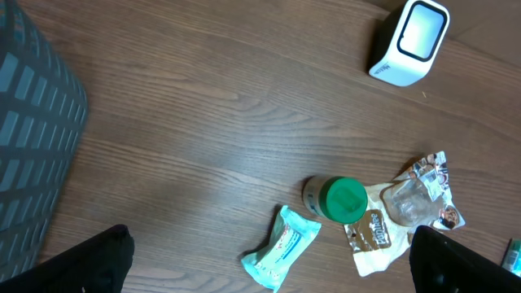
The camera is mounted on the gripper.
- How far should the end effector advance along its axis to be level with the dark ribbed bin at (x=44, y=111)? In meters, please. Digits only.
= 0.168
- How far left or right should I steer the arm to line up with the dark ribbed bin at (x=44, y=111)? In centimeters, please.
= 20.8 left
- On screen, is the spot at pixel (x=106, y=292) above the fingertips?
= no
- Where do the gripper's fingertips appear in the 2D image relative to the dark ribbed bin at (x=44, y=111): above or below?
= below
